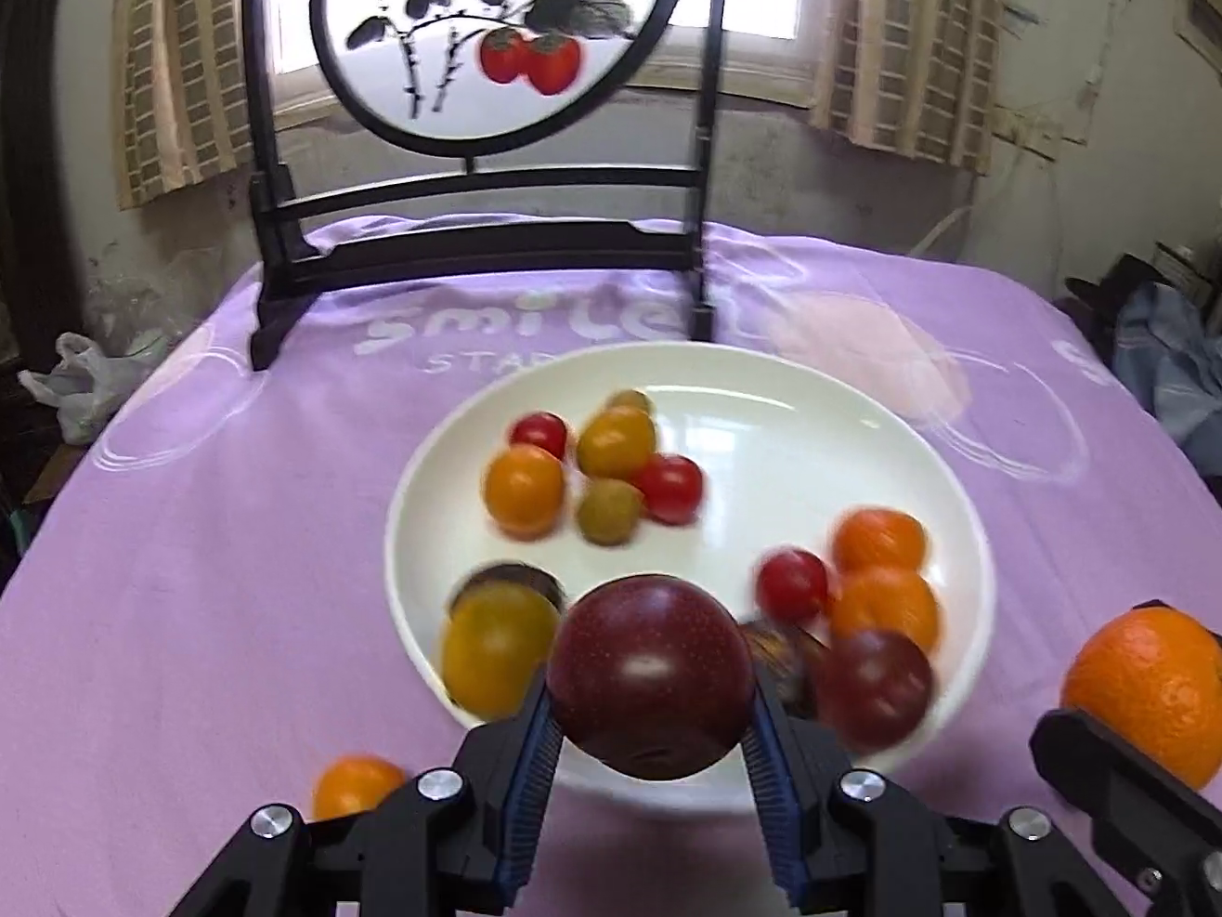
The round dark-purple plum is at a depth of 4 inches.
